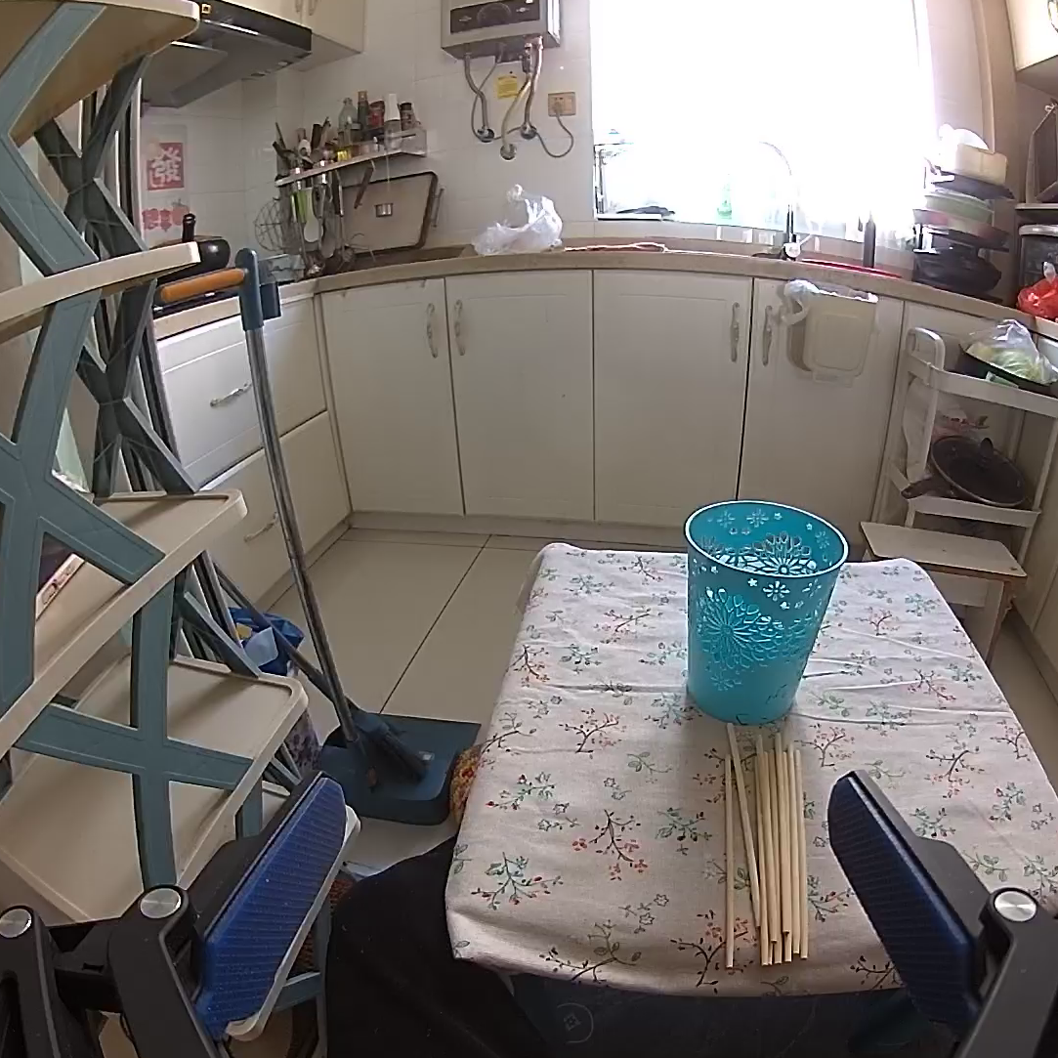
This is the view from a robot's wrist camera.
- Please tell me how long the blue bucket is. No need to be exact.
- 8 inches.
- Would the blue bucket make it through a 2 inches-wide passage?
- No.
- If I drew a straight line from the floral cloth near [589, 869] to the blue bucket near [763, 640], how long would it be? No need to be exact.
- 8 inches.
